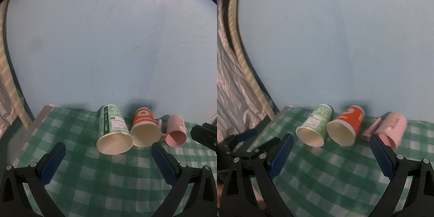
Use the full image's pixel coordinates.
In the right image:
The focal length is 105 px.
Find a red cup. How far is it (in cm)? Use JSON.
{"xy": [346, 127], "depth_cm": 24.3}
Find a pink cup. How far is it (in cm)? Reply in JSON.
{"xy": [392, 127], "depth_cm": 21.3}
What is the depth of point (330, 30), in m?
0.215
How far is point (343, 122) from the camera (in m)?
0.251
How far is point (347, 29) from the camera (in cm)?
20.0
